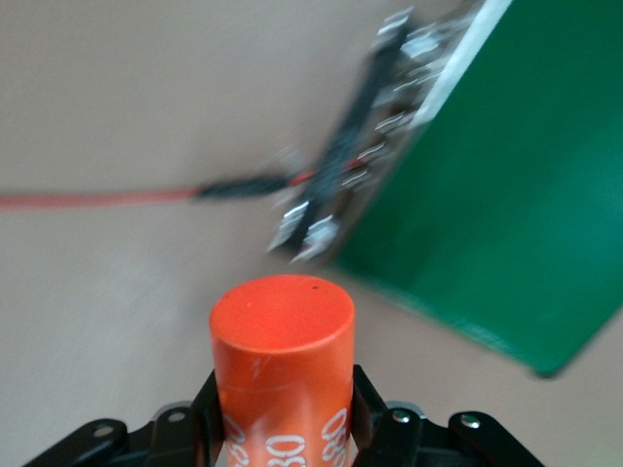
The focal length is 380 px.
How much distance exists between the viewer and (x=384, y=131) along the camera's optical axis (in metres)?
0.166

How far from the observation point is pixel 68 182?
222 millimetres

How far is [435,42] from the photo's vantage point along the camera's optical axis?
0.170m

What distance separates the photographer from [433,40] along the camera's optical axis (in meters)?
0.172

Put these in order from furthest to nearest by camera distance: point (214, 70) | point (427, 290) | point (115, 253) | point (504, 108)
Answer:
1. point (115, 253)
2. point (214, 70)
3. point (427, 290)
4. point (504, 108)

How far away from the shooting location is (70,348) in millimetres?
261

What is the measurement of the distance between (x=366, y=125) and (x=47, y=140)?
0.586 ft

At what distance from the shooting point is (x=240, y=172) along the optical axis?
0.227 m

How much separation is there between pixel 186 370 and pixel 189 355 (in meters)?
0.014

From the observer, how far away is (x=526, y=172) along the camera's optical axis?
6.58 inches

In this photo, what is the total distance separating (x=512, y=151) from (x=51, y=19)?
0.234 metres

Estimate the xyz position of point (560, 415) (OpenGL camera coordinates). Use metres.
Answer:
(0.213, -0.156, -0.317)

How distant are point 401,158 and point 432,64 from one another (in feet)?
0.133

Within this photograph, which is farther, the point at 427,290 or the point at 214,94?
the point at 214,94

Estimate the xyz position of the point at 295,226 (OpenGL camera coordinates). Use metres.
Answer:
(-0.007, 0.003, -0.171)

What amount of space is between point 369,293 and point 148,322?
15.4 cm

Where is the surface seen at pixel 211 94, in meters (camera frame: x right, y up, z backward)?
(-0.056, 0.078, -0.211)

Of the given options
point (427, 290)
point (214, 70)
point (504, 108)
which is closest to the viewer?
point (504, 108)

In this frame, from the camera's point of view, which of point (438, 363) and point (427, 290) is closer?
point (427, 290)

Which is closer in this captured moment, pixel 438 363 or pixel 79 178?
pixel 79 178

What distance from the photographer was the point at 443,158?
0.163 metres

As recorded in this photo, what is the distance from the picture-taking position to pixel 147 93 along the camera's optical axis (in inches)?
8.20
